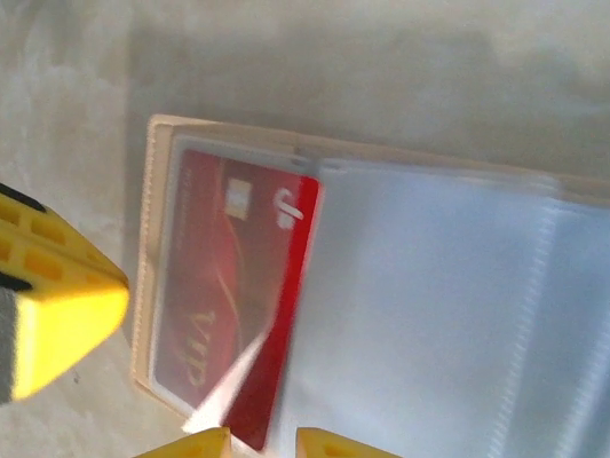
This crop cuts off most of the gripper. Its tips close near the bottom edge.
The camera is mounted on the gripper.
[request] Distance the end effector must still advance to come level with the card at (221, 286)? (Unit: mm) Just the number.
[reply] 59
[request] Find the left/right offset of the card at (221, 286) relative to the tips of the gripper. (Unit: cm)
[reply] 1.3 left
